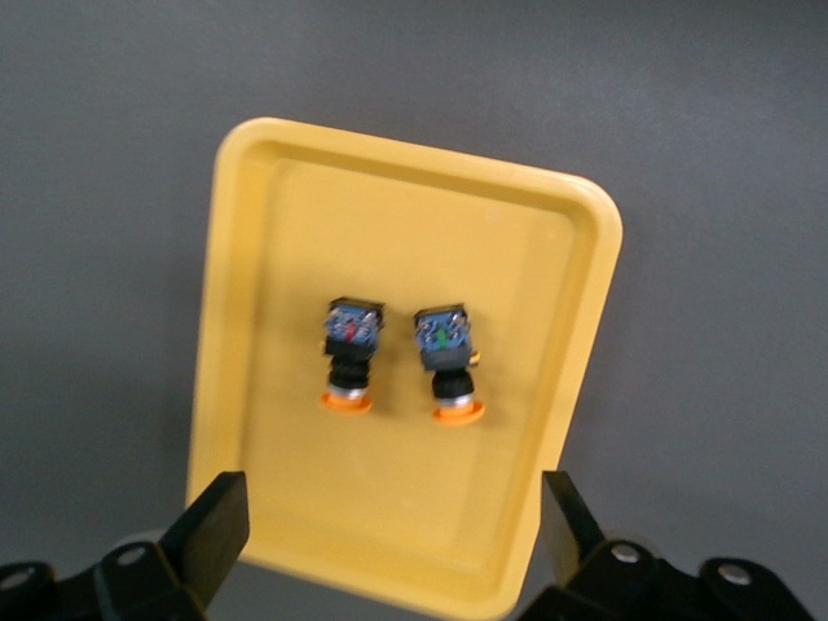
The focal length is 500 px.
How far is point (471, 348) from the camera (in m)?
0.36
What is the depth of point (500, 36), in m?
0.32
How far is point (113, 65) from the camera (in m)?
0.36
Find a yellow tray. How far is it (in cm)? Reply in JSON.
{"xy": [390, 505], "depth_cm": 40.1}
